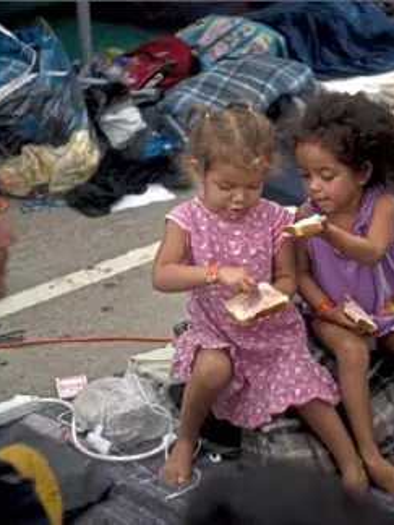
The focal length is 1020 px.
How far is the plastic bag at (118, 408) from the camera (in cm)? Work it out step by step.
Opposite edges: (73, 413), (173, 413)
True size ≈ 30.3 cm
Size in the image = 173 - 73 = 100 px
Distance = focal length * true size / size in the image = 1020 * 30.3 / 100 = 309.1 cm
